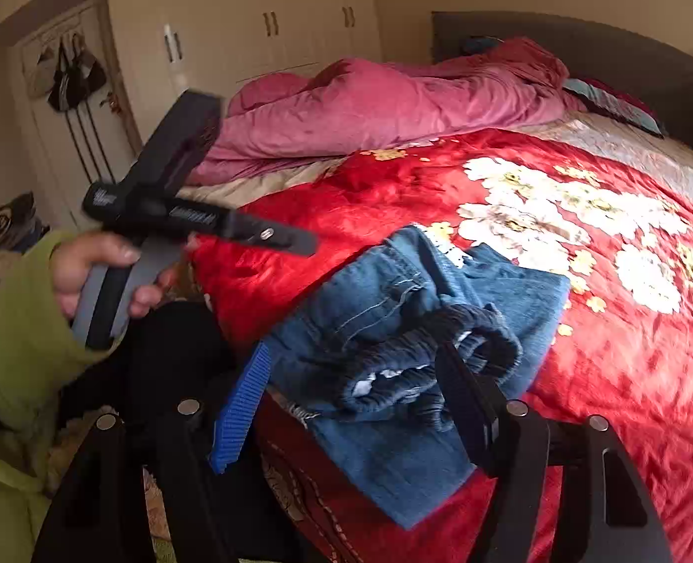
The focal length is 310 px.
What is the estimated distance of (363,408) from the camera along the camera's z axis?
7.11 inches

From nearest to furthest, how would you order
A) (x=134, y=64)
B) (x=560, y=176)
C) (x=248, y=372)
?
(x=248, y=372) < (x=560, y=176) < (x=134, y=64)

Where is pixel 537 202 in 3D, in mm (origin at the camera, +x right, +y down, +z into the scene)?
(263, -107, 350)

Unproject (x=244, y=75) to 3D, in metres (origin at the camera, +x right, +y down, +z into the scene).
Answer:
(-0.785, -1.543, 1.820)

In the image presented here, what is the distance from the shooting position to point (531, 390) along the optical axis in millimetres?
182

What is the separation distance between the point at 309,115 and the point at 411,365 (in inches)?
20.73

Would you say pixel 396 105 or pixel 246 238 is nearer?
pixel 246 238

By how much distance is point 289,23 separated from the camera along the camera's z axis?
1.749m

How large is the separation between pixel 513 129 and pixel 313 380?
851 millimetres

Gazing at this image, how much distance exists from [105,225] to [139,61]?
2.198 m

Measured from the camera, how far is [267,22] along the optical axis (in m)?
1.650

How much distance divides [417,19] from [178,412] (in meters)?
2.937

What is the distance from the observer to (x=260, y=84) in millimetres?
1007

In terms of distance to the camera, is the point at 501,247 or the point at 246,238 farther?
the point at 501,247

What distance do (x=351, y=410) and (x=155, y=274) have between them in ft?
0.518

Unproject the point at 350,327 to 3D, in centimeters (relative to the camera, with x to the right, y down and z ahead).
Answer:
(0.3, 3.4, 21.9)

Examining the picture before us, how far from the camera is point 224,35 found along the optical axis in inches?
60.74

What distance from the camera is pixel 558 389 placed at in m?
0.172

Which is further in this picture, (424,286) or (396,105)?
(396,105)

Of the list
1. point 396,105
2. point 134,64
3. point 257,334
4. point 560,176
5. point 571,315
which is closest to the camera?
point 571,315

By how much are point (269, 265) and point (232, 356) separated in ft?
0.382

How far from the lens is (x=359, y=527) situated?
16.2cm

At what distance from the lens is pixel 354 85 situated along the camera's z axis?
0.509m
